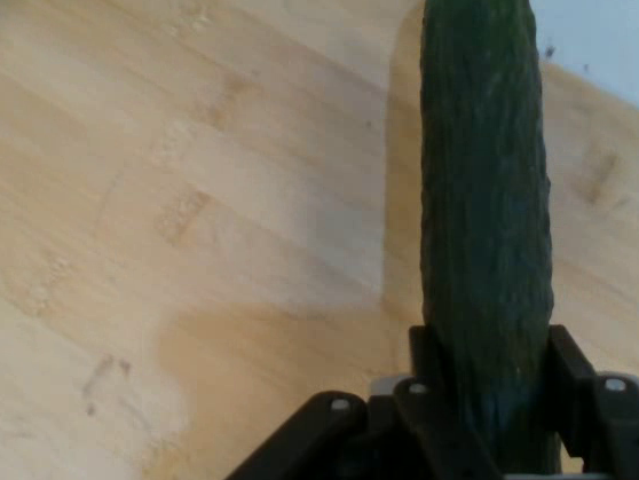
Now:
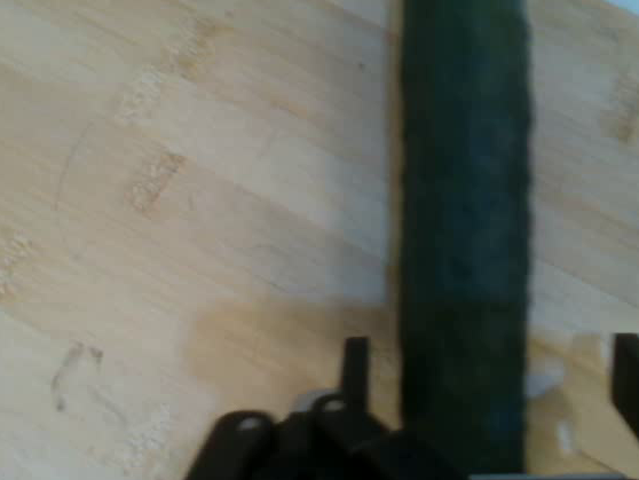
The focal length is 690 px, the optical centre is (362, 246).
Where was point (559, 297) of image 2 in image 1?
hidden
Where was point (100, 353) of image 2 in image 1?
[128, 365]
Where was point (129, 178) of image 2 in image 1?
[161, 212]
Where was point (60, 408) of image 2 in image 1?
[90, 413]
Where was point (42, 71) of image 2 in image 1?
[87, 113]
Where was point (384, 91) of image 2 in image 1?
[387, 147]
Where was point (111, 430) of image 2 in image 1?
[135, 434]
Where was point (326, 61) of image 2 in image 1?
[338, 118]
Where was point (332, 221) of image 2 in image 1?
[337, 259]
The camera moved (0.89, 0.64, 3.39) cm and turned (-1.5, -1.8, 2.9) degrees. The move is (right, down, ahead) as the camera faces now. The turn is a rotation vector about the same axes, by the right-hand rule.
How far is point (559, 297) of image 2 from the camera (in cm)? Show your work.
Same point in image 1: hidden, so can't triangulate
Depth by eye ≈ 22.8 cm
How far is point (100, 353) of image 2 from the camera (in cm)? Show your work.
Same point in image 1: (128, 365)
Lens distortion: small
Without the rotation = (128, 365) rotated by (1.5, 1.8, -2.9) degrees = (159, 356)
Shift in x = 159 - 100 = 59 px
Pixels from centre = 159 - 362 = -203 px
Depth = (focal length · move right - pixels from centre · move ahead) / shift = (690 · 0.89 - (-203) · 3.39) / 59 = (614.1 - (-688.17)) / 59 = 1302.27 / 59 = 22.1 cm
